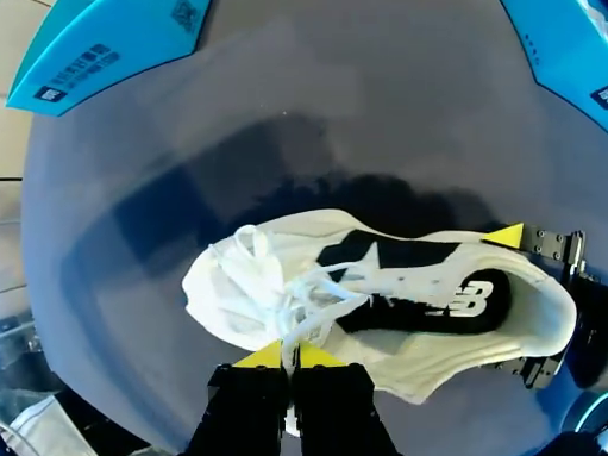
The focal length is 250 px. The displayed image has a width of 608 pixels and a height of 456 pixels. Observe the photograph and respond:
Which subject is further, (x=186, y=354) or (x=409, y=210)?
(x=186, y=354)

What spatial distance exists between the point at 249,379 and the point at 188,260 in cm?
18.7

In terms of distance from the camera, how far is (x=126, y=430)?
0.978ft

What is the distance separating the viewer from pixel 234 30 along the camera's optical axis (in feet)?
0.70

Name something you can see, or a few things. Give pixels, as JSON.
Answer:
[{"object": "laces", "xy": [296, 298]}]

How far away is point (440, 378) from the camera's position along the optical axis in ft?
0.37

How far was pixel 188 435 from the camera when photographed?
26.1 cm

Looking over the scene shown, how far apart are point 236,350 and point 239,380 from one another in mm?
179

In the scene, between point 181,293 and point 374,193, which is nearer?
point 374,193

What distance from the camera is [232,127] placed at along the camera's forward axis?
0.722ft

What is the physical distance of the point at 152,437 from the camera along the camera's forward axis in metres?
0.28

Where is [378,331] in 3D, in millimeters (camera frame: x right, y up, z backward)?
(55, -74, -167)

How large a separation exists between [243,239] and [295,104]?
0.13m

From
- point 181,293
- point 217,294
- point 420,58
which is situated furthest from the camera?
point 181,293

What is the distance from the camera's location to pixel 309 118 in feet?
0.69

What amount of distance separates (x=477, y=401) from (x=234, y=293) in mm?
308

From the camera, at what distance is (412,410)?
20.8 centimetres

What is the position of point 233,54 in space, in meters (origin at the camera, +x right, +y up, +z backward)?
(-0.072, 0.187, -0.215)
